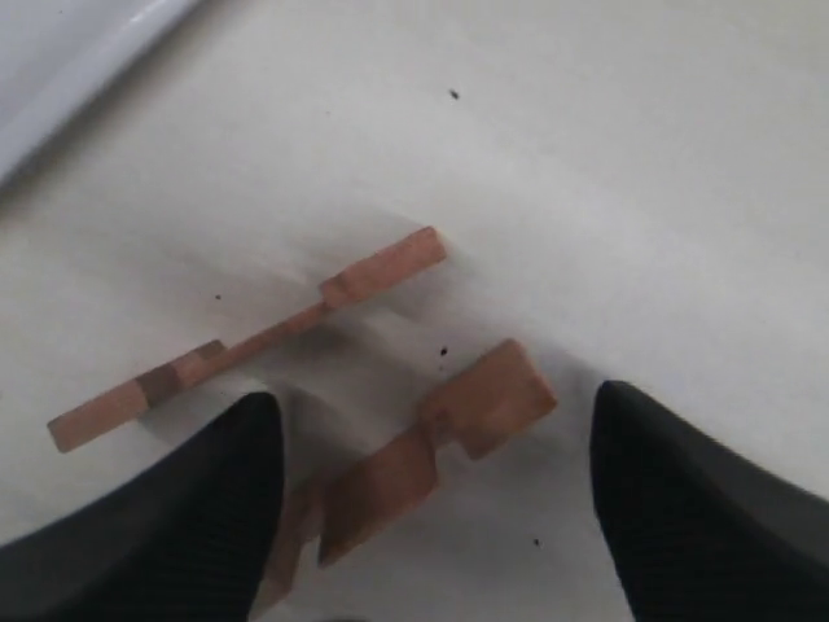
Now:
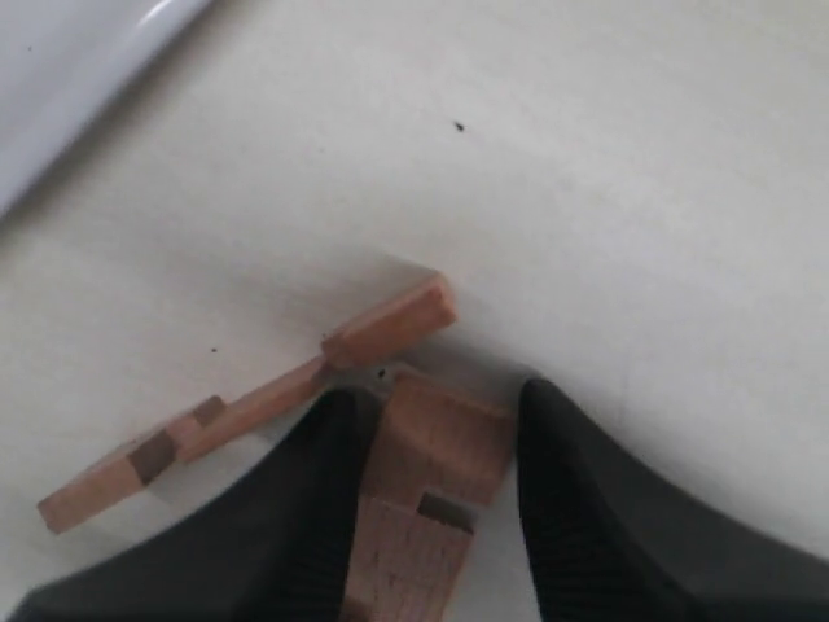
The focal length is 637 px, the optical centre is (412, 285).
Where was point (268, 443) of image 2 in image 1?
[265, 387]
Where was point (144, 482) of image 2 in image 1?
[150, 406]
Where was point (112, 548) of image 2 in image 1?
[109, 487]
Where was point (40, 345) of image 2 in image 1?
[52, 287]
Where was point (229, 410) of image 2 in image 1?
[230, 349]
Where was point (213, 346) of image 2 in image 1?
[216, 294]
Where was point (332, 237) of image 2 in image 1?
[333, 193]
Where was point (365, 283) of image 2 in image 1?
[362, 236]
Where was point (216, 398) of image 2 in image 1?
[217, 342]
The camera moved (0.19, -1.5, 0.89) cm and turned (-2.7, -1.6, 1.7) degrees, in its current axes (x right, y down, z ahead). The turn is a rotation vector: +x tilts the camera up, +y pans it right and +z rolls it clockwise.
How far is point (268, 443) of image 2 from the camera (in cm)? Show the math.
Match in image 1: (265, 387)
Lens distortion: small
Corrected for the turn = (265, 387) rotated by (2.7, 1.6, -1.7) degrees = (287, 360)
Parallax in y = 360 − 443 = -83 px
Pixels from centre = 360 − 285 = 75 px
Depth = (focal length × move down − pixels from centre × move ahead) ÷ parallax = (637 × (-1.5) − 75 × 0.89) ÷ (-83) = (-955.5 − 66.75) ÷ (-83) = -1022.25 ÷ (-83) = 12.3 cm
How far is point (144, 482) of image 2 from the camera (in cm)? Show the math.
Match in image 1: (150, 406)
Lens distortion: small
Corrected for the turn = (150, 406) rotated by (2.7, 1.6, -1.7) degrees = (176, 381)
Parallax in y = 381 − 482 = -101 px
Pixels from centre = 381 − 285 = 96 px
Depth = (focal length × move down − pixels from centre × move ahead) ÷ parallax = (637 × (-1.5) − 96 × 0.89) ÷ (-101) = (-955.5 − 85.44) ÷ (-101) = -1040.94 ÷ (-101) = 10.3 cm
